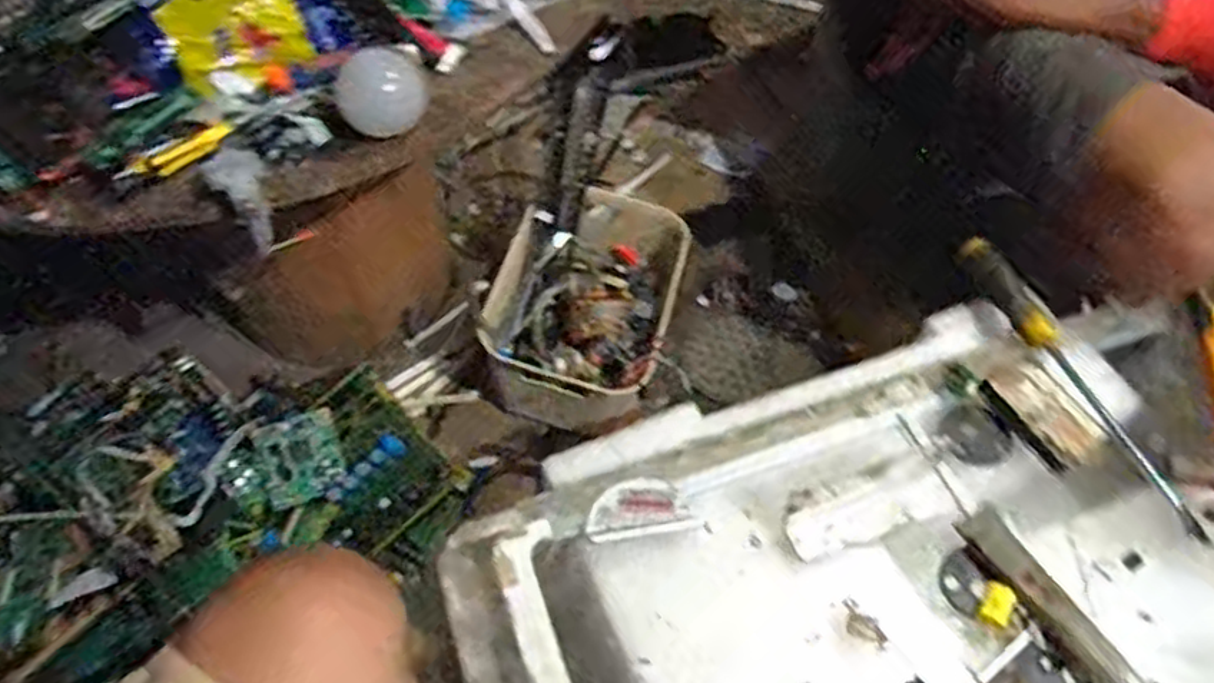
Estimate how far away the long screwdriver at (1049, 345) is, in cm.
71.5
